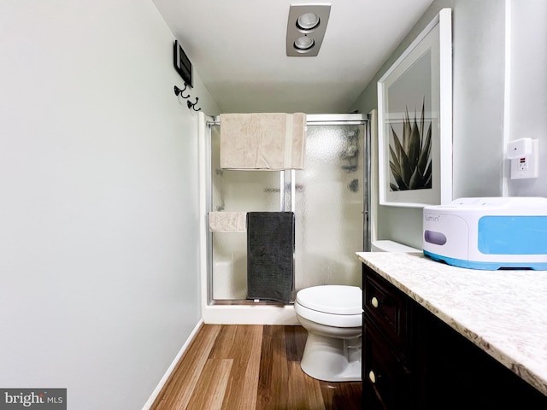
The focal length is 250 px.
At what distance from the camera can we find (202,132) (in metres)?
2.07

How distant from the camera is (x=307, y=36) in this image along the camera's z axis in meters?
1.55

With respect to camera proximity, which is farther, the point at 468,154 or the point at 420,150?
the point at 420,150

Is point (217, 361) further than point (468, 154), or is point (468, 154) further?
point (217, 361)

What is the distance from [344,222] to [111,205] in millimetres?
1760

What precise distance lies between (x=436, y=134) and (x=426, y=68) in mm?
368

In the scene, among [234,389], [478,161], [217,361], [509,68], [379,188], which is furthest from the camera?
[379,188]

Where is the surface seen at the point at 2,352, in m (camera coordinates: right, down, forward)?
(-0.64, 0.35, 0.58)

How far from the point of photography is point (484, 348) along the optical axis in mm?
399

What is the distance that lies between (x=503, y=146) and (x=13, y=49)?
155 centimetres

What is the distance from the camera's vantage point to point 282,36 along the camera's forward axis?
156 cm

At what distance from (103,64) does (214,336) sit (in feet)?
6.10

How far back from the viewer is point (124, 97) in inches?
41.1

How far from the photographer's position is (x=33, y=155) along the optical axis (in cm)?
66

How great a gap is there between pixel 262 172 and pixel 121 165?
129cm

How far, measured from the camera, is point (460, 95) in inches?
44.6

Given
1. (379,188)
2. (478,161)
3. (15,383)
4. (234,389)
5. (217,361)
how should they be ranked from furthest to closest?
(379,188)
(217,361)
(234,389)
(478,161)
(15,383)

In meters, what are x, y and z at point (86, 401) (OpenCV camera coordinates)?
(-0.62, 0.66, 0.82)

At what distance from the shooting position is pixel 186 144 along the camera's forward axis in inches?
71.4

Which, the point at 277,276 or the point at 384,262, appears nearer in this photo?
the point at 384,262

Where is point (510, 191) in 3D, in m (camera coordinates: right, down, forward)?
(0.87, -0.05, 0.90)

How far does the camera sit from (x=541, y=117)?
0.78 m

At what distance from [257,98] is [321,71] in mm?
776
